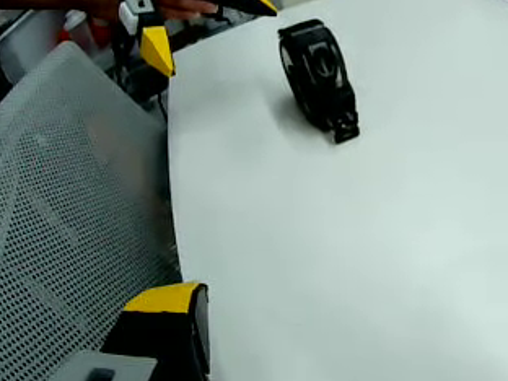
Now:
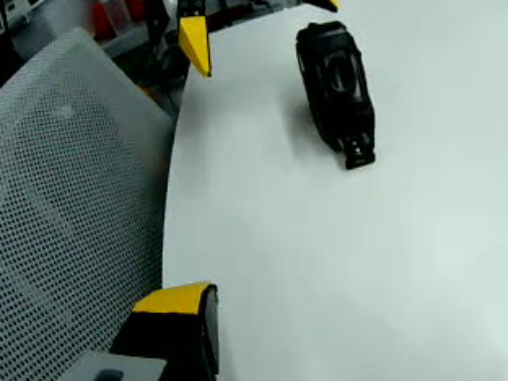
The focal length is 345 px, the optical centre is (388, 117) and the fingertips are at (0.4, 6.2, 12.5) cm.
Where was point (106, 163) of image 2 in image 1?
[110, 162]
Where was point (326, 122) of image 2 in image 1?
[312, 104]
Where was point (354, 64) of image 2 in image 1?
[334, 52]
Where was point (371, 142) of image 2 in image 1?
[355, 119]
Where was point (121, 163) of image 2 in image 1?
[122, 163]
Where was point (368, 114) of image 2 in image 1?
[350, 96]
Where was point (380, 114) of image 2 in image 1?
[358, 98]
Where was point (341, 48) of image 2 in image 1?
[322, 40]
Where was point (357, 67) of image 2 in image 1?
[337, 55]
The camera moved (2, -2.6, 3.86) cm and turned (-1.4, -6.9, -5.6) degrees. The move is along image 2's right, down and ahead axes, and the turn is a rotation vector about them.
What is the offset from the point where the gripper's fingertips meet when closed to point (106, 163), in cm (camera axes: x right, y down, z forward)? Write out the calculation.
Match in image 1: (110, 162)
Lens distortion: too large to triangulate
Depth ≈ 21.4 cm
Right of the camera ≈ -23.5 cm
Down from the camera ≈ 3.8 cm
From the fingertips = (right, down, depth) - fingertips = (-23.5, 3.8, 21.4) - (0.4, 6.2, 12.5) = (-23.9, -2.4, 8.9) cm
Between the fingers? no
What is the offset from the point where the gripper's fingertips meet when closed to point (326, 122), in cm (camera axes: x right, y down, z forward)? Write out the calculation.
Match in image 1: (312, 104)
Lens distortion: small
Corrected for the turn = (312, 104) rotated by (1.4, 6.9, 5.6) degrees = (356, 91)
Disparity in y = 91 - 122 = -31 px
Pixels from centre = 91 - 117 = -26 px
Depth = (focal length * move down - pixels from centre * move ahead) / disparity = (345 * (-2.6) - (-26) * 3.86) / (-31) = (-897 - (-100.36)) / (-31) = -796.64 / (-31) = 25.7 cm
Right of the camera = (x - centre x) * depth / focal length = (326 - 388) * 25.7 / 345 = -4.6 cm
Down from the camera = (y - centre y) * depth / focal length = (122 - 117) * 25.7 / 345 = 0.4 cm
From the fingertips = (right, down, depth) - fingertips = (-4.6, 0.4, 25.7) - (0.4, 6.2, 12.5) = (-5.0, -5.8, 13.2) cm
Between the fingers? no
